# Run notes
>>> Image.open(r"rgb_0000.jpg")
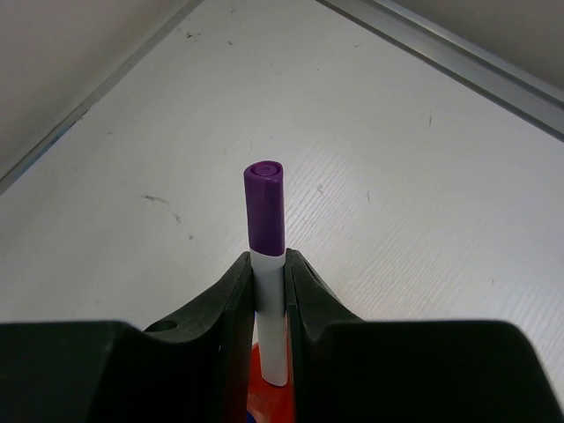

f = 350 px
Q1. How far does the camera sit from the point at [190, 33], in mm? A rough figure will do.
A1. Approx. 364 millimeters

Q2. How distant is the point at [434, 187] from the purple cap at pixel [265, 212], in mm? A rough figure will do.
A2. Approx. 232 millimeters

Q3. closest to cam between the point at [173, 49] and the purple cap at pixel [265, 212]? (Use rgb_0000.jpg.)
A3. The purple cap at pixel [265, 212]

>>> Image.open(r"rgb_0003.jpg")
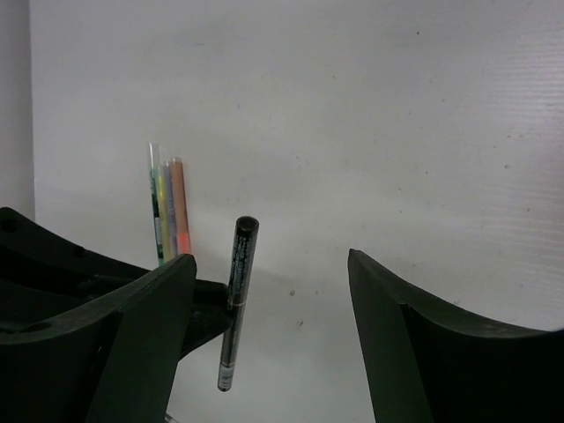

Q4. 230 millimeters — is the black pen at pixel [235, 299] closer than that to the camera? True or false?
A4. True

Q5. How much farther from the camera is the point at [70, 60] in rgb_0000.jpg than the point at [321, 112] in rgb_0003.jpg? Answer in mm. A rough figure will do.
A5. 60 millimeters

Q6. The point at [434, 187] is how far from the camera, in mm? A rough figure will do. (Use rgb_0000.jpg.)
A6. Approx. 296 millimeters

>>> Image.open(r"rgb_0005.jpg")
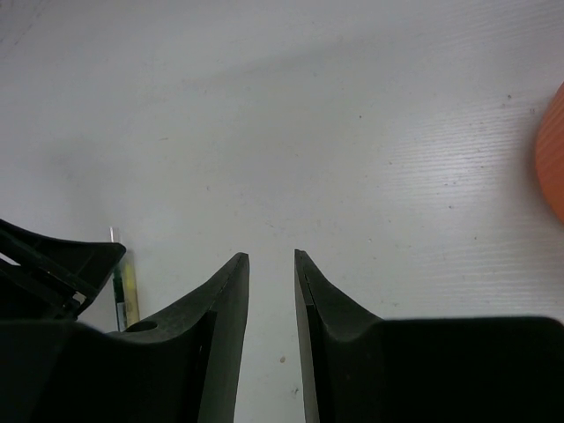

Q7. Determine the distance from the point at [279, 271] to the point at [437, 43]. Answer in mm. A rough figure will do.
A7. Approx. 226 millimeters

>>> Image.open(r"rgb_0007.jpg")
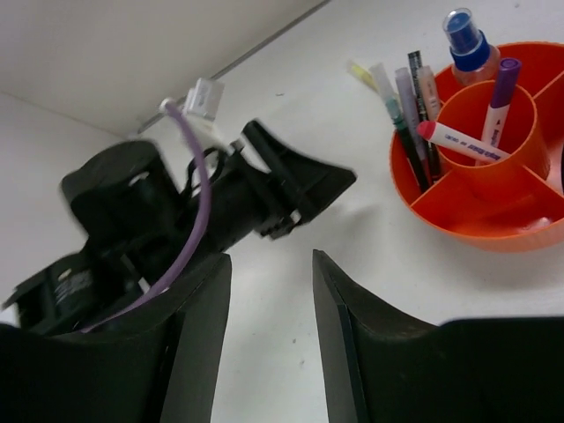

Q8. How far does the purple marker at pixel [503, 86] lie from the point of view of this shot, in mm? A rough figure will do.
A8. Approx. 217 millimeters

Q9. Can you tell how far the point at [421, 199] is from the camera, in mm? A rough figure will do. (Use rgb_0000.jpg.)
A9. Approx. 294 millimeters

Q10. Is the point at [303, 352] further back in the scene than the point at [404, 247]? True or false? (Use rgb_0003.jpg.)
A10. True

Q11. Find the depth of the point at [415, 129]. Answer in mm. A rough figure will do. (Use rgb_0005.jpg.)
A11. Approx. 273 millimeters

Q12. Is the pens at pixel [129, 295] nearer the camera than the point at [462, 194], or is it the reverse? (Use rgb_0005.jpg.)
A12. The point at [462, 194]

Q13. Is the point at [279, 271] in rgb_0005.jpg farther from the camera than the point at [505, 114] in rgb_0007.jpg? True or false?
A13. True

